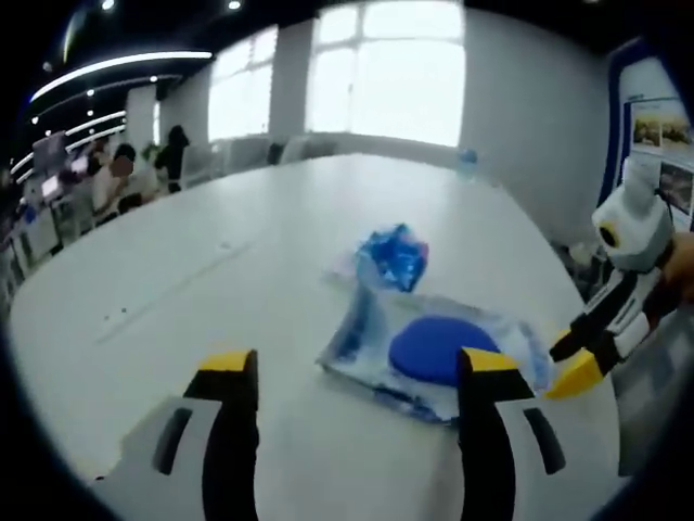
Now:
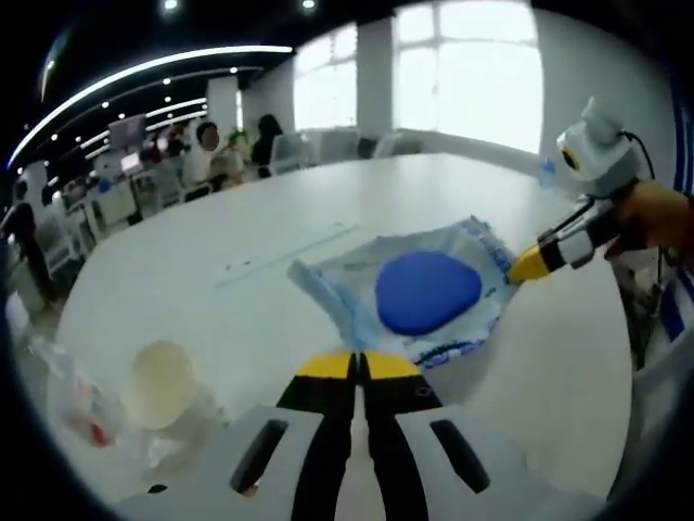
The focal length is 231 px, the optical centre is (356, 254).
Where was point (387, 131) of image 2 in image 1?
[297, 135]
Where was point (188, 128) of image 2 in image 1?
[107, 144]
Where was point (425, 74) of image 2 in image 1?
[341, 74]
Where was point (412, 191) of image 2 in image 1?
[317, 195]
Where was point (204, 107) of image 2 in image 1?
[123, 121]
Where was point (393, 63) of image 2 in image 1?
[310, 65]
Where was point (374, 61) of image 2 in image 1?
[291, 64]
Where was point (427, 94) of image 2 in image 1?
[342, 95]
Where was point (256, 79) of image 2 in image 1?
[174, 88]
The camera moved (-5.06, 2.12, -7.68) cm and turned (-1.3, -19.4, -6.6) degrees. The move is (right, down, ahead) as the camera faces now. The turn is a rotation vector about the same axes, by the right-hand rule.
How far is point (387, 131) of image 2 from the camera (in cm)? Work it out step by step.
Same point in image 1: (297, 135)
Lens distortion: too large to triangulate
Depth ≈ 255.7 cm
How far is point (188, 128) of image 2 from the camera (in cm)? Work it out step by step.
Same point in image 1: (107, 144)
Lens distortion: too large to triangulate
Depth ≈ 369.0 cm
